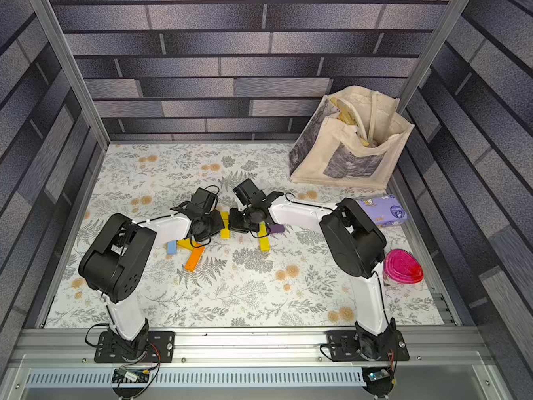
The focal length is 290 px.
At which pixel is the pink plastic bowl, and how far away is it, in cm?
(399, 264), 79.8 cm
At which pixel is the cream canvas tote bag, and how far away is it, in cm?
(349, 140), 88.6 cm
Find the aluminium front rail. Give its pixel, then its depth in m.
(283, 347), 0.769 m
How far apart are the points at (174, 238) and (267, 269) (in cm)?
37.3
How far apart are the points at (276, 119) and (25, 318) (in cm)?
106.1
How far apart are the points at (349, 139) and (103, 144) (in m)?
0.99
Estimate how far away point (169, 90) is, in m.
1.08
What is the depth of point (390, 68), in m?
1.02
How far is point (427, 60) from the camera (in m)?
0.95
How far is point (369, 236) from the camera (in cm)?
56.1
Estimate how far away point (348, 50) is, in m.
0.97
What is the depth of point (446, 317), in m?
0.82
